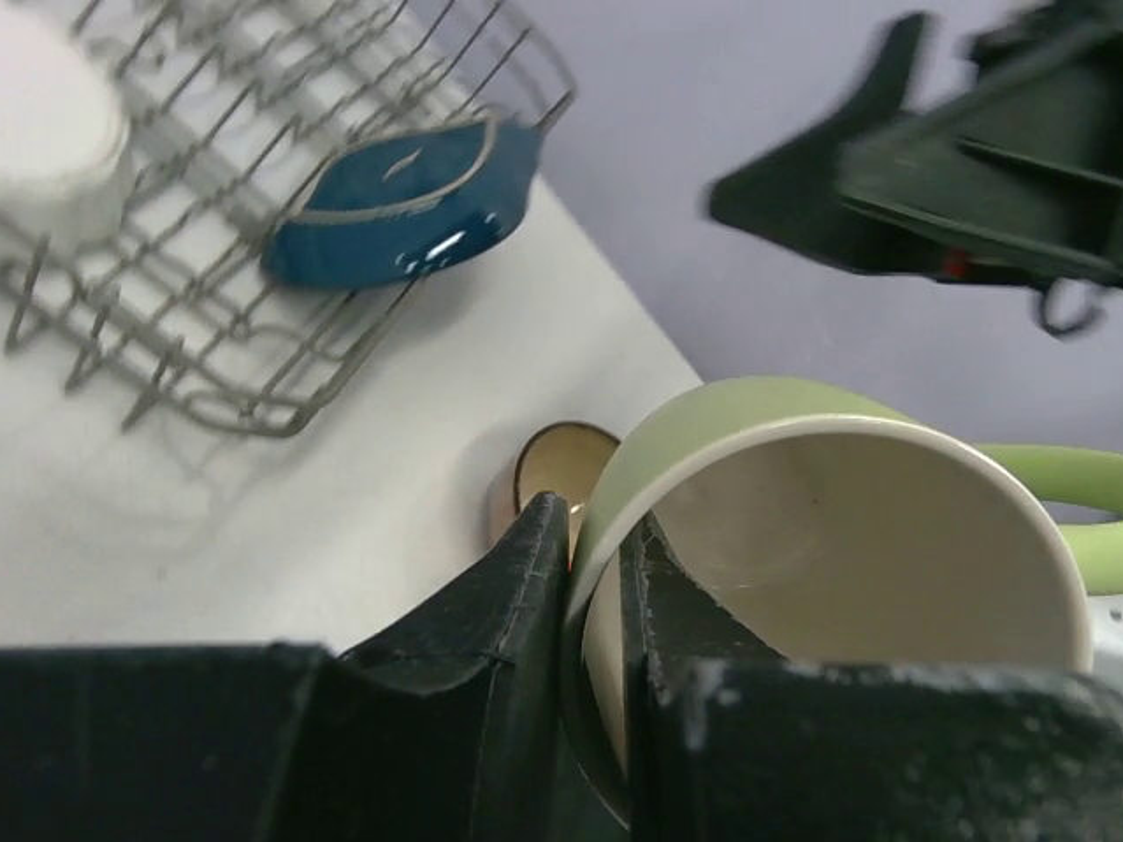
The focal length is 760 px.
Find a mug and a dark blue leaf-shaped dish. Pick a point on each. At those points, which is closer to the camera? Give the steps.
Mug: pixel (862, 531), depth ≈ 16.6 cm
Dark blue leaf-shaped dish: pixel (412, 203), depth ≈ 43.2 cm
Comparison: 16.6 < 43.2
Closer to the camera: mug
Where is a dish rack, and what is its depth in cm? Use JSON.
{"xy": [257, 79], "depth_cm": 51.5}
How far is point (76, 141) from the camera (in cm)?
35.4
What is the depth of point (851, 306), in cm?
71.2
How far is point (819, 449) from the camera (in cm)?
16.9
